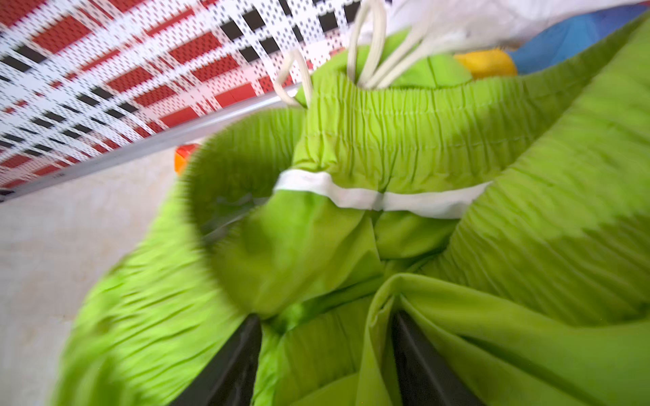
The spot at pixel (292,208) lies at roughly 3.9in from the camera.
Of the pair the spot at pixel (210,106) and the spot at pixel (303,29), the one farther out is the spot at pixel (210,106).
Between the spot at pixel (246,92) and the spot at pixel (333,219), the object deeper in the scene is the spot at pixel (246,92).
